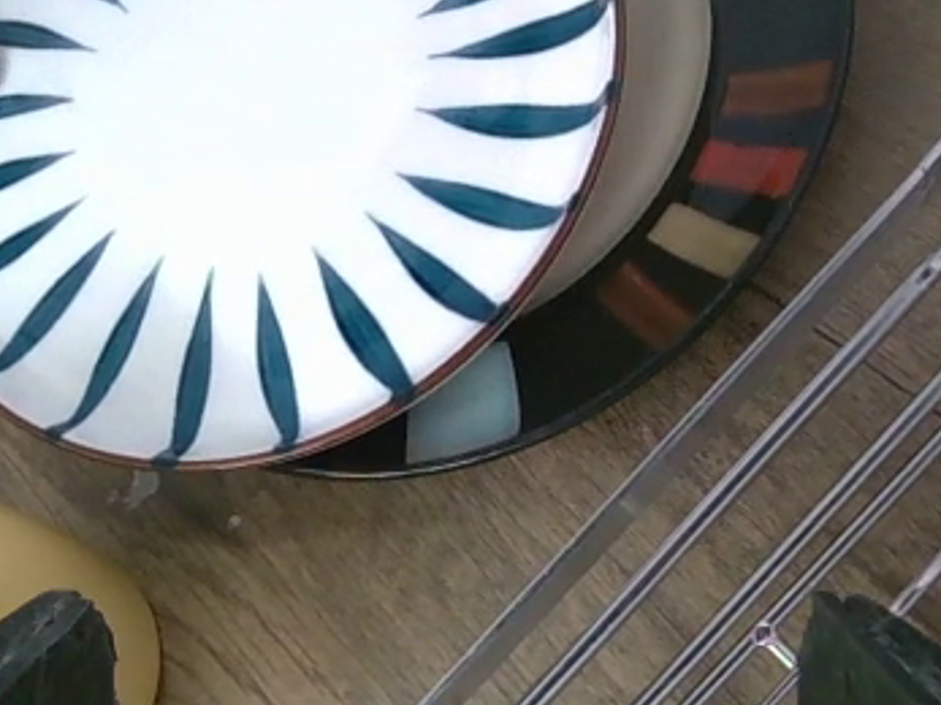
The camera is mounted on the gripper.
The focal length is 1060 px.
1. right or left: which way should the rack near x=828, y=540 be moved, in this photo, to come into line with the gripper?
Options: right | left
left
2. State which way the plate near x=296, y=6 must move sideways for it to be horizontally centred in the photo.
Options: left | right
right
3. In this photo, would you say the plate near x=296, y=6 is down or up from the rack near x=828, y=540?
Options: up | down
up
